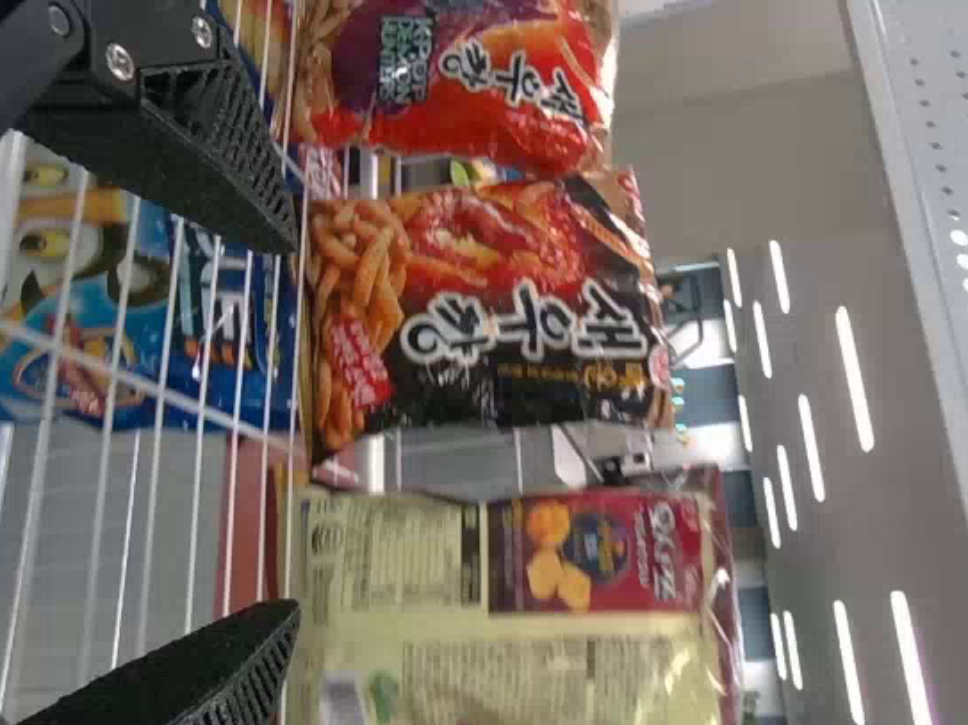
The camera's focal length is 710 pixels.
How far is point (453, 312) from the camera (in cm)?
37.0
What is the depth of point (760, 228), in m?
2.402
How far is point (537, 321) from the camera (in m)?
0.377
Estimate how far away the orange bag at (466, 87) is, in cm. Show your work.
Physical size ≈ 19.4 cm
Opposite edges: (296, 87), (614, 87)
Apparent size = 614 - 296 = 318 px
Depth = focal length × physical size / apparent size = 710 × 19.4 / 318 = 43.3 cm
